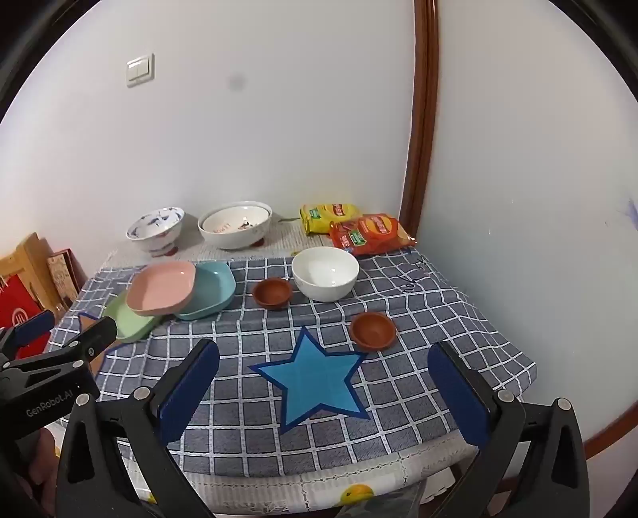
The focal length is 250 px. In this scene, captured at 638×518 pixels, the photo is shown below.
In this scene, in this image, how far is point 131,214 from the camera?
23.45 inches

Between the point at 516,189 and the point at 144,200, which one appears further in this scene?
the point at 144,200

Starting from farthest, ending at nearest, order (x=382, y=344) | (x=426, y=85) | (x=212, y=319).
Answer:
(x=426, y=85) → (x=212, y=319) → (x=382, y=344)

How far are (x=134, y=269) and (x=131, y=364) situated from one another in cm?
30.1

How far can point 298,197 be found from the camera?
0.715 m

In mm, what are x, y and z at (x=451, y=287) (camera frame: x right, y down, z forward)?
(278, 35, 483)

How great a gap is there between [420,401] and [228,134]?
2.406 ft

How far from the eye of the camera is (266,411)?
0.281 m

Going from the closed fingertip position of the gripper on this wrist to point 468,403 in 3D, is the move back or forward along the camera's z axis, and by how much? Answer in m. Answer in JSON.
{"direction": "back", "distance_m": 0.062}

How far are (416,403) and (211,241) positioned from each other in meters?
0.536

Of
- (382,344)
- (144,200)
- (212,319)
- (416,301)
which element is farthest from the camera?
(144,200)

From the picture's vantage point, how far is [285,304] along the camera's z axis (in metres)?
0.417

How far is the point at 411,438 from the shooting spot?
0.246 meters

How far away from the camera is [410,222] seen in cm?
79.5

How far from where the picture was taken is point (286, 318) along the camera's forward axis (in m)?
0.391

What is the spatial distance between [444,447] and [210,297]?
47.3cm

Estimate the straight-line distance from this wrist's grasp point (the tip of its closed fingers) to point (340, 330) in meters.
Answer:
0.279

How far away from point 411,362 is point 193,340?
0.355 meters

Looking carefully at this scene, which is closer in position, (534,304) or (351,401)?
(351,401)

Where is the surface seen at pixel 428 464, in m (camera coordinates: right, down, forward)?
(0.132, 0.242, 0.217)

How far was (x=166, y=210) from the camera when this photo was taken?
611 millimetres

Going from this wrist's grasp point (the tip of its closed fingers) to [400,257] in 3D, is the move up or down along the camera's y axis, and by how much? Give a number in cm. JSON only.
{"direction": "up", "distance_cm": 7.2}

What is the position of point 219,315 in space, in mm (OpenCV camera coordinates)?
(-189, 79, 412)

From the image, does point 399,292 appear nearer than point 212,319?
No

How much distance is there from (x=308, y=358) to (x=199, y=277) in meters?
0.304

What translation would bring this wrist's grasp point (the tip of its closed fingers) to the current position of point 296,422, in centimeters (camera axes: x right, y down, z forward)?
(-3.6, 15.8, 14.3)

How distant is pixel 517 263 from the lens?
1.343 feet
